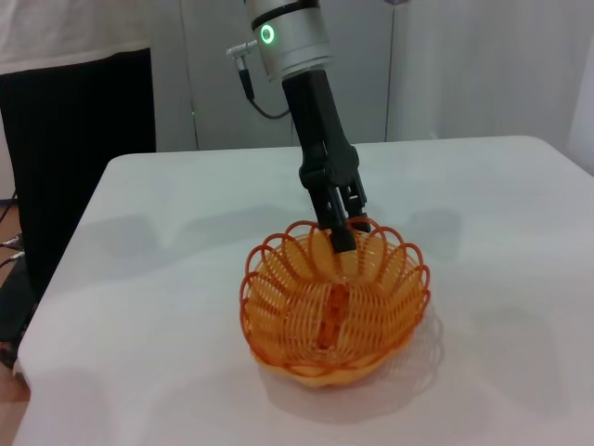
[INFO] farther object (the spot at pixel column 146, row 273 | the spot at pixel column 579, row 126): the spot at pixel column 579, row 126
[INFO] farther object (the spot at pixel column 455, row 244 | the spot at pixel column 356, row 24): the spot at pixel column 356, row 24
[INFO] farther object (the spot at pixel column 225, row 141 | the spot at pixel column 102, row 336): the spot at pixel column 225, row 141
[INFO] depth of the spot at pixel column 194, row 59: 182 cm
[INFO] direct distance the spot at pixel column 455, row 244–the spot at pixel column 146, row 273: 31 cm
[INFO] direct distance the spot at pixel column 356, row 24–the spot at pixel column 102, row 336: 160 cm
